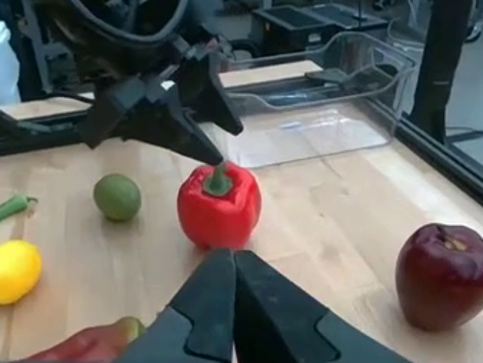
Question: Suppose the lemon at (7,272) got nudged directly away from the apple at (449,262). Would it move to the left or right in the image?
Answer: left

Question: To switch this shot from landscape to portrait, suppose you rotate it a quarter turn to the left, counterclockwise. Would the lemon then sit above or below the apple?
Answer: below

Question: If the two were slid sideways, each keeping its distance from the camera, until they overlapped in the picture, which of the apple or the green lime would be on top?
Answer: the apple

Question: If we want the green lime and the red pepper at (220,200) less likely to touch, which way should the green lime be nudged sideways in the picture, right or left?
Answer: left

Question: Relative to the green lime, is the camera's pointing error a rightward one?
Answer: yes

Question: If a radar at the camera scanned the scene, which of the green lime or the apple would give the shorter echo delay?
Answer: the apple

